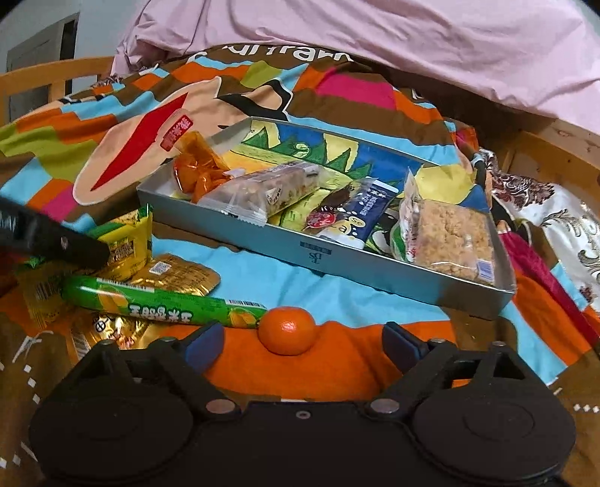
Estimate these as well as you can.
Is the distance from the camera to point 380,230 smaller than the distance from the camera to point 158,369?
No.
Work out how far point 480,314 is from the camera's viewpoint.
19.1 cm.
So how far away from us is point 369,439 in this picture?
4.6 cm.
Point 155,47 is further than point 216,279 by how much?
35.1 cm.
